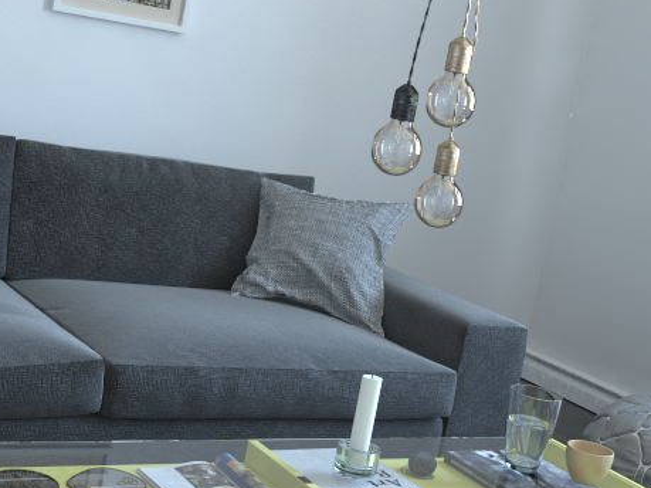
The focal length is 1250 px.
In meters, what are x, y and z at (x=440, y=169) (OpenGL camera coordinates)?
(0.17, 0.11, -1.87)

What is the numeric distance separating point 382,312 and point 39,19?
1.31m

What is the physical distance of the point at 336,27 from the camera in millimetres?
4144

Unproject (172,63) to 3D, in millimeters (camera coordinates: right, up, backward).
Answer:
(-476, 563, -3868)

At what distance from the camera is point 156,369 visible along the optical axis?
2.74 metres

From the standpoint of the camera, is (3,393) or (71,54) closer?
(3,393)

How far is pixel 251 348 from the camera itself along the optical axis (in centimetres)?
294

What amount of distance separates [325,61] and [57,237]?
123 cm

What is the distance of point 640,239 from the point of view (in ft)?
14.5

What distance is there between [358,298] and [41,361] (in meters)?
1.10

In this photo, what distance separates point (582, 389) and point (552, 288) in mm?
418

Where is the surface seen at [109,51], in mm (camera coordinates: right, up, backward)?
(-650, 581, -3755)

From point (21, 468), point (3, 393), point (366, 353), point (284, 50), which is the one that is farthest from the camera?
point (21, 468)

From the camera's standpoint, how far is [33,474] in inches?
444

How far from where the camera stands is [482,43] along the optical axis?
4.47m

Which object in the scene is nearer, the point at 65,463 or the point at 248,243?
the point at 248,243

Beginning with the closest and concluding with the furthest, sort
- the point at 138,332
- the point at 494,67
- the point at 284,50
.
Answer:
the point at 138,332 < the point at 284,50 < the point at 494,67

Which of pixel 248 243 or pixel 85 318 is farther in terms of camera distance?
pixel 248 243

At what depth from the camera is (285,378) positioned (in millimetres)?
2912

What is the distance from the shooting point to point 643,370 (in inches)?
172

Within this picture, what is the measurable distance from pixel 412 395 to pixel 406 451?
29.7 ft

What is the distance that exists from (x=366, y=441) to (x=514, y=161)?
2704 millimetres

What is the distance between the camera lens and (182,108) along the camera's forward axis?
392cm
